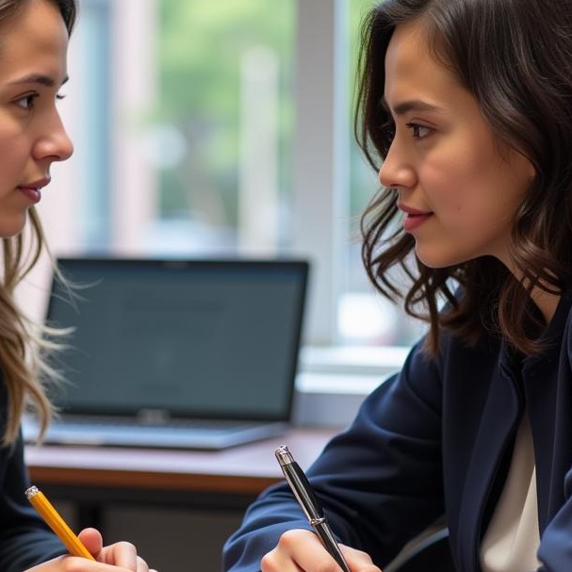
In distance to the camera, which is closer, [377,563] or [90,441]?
[377,563]

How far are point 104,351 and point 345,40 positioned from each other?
850mm

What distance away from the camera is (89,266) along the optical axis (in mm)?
2613

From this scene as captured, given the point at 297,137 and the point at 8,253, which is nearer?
the point at 8,253

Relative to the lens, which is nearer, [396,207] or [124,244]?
[396,207]

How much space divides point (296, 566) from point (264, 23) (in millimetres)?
20982

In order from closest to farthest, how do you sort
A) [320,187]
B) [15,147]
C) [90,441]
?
[15,147], [90,441], [320,187]

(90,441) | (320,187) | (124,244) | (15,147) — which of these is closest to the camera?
(15,147)

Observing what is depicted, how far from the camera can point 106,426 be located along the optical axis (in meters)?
2.48

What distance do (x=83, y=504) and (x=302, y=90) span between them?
39.4 inches

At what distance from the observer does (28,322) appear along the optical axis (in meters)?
1.72

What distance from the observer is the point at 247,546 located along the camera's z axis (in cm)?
133

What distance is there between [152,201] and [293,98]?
19.2 m

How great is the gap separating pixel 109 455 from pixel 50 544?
2.14 feet

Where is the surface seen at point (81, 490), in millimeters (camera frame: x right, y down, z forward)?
(-340, 340, 2167)

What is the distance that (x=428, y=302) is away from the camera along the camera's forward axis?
1.51m

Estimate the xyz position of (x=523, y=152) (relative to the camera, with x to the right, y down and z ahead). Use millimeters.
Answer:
(225, -127, 1256)

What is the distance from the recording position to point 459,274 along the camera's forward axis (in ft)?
4.90

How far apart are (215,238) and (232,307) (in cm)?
1873

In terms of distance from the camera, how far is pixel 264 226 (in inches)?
814

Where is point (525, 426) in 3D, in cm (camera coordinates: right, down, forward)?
(25, 14, 136)

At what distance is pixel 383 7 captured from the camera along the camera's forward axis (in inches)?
54.4

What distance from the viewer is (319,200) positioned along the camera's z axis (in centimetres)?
279
